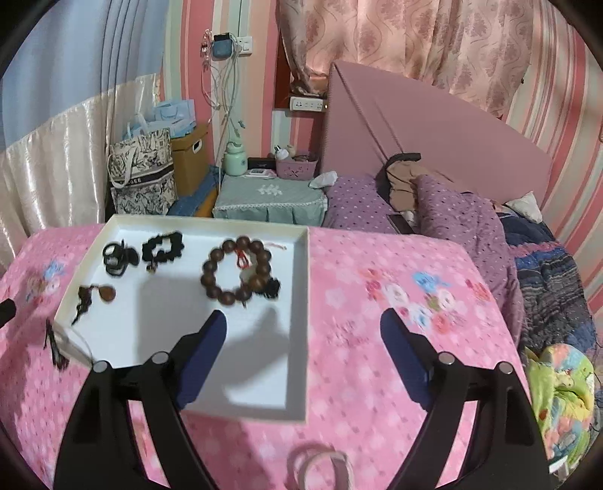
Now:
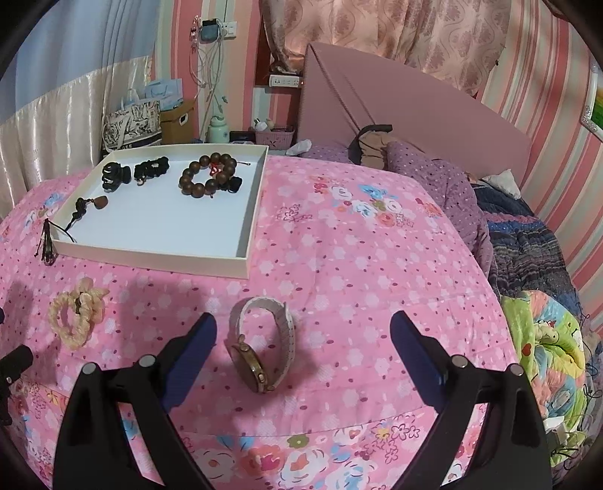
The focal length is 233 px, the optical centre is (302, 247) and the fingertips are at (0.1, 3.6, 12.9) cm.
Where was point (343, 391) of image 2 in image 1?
out of view
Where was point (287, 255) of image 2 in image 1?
[343, 393]
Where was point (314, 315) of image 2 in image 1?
[369, 453]
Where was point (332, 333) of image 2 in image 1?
[384, 466]
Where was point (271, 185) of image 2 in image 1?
[316, 286]
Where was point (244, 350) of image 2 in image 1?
out of view
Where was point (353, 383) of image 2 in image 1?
out of view
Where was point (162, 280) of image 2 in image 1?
[205, 422]
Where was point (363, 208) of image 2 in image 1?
[420, 315]
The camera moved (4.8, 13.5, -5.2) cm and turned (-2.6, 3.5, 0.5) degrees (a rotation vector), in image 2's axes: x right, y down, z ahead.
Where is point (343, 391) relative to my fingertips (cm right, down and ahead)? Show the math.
In image 1: out of view, so can't triangulate
Depth ≈ 17.4 cm
Right of the camera ≈ 3.7 cm
Down from the camera ≈ 12.7 cm
Offset = (right, down, depth) − fingertips = (3.7, 12.7, 17.4) − (0.1, 3.6, 12.9) = (3.6, 9.1, 4.5) cm
Between the fingers? no
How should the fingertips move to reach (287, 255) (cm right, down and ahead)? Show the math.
In image 1: (343, 393)
Lens distortion: too large to triangulate
Depth ≈ 26.7 cm
Right of the camera = (x − centre x) × depth / focal length = (287 − 302) × 26.7 / 233 = -1.7 cm
Down from the camera = (y − centre y) × depth / focal length = (255 − 247) × 26.7 / 233 = 0.9 cm
Offset = (right, down, depth) − fingertips = (-1.7, 0.9, 26.7) − (0.1, 3.6, 12.9) = (-1.8, -2.7, 13.8) cm
Between the fingers? no
